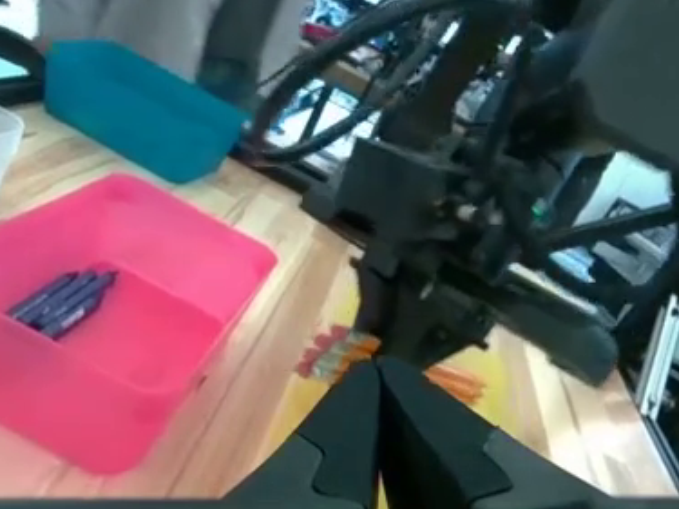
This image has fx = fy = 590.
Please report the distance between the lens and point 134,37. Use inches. 27.8 inches.
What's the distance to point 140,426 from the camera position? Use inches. 10.2 inches.
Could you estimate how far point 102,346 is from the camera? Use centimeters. 34.6 centimeters.
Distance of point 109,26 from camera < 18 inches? No.
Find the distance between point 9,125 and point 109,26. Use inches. 14.5 inches.
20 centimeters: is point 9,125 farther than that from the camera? Yes.
